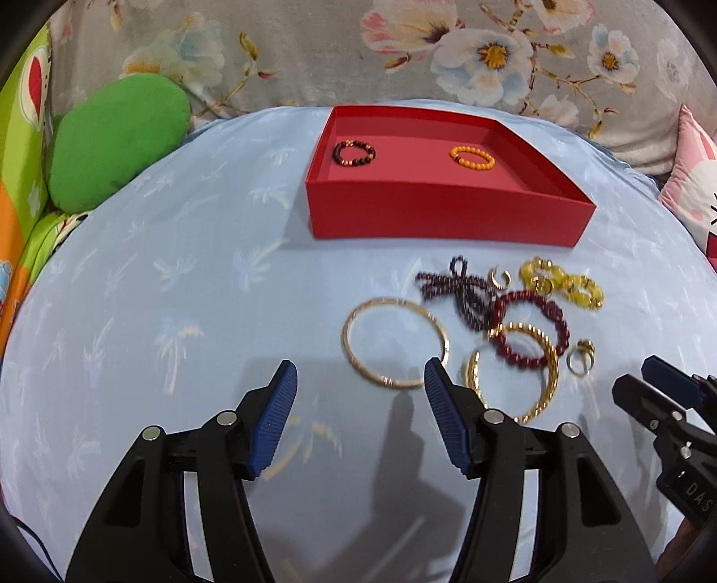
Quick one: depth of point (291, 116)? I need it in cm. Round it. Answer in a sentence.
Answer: The estimated depth of point (291, 116) from the camera is 39 centimeters.
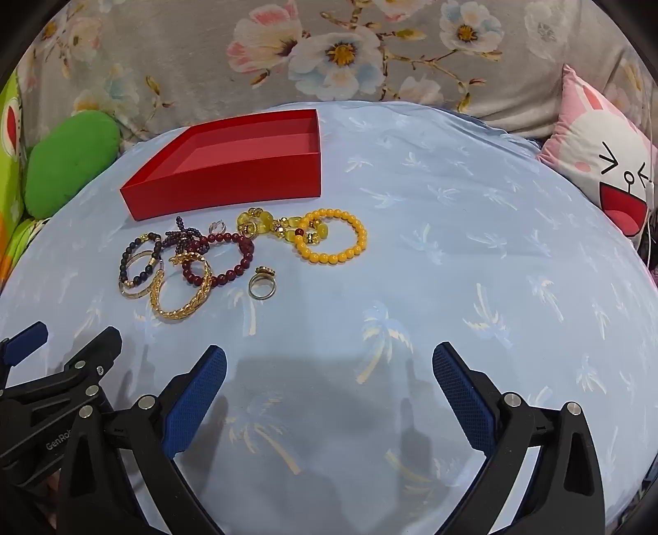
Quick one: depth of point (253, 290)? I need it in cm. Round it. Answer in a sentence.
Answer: The estimated depth of point (253, 290) from the camera is 18 centimeters.
